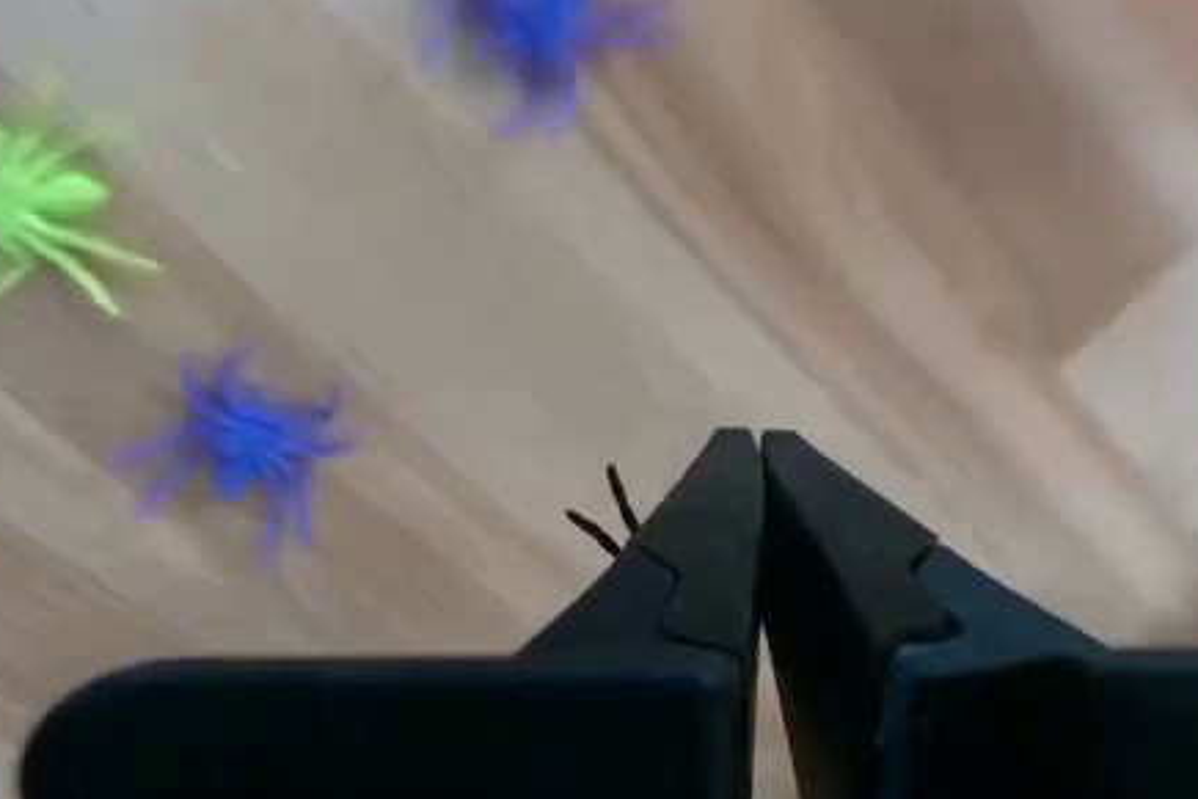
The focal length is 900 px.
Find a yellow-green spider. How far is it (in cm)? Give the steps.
Pixel: (12, 194)
Endpoints: (8, 289), (13, 124)
Span in the image = sqrt((13 - 8)^2 + (289 - 124)^2) = 165 px
Real span ≈ 2.3 cm
Distance = focal length * real span / span in the image = 900 * 2.3 / 165 = 12.5 cm
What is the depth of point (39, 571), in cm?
13.5
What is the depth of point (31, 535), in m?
0.13
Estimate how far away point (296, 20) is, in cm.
11.9
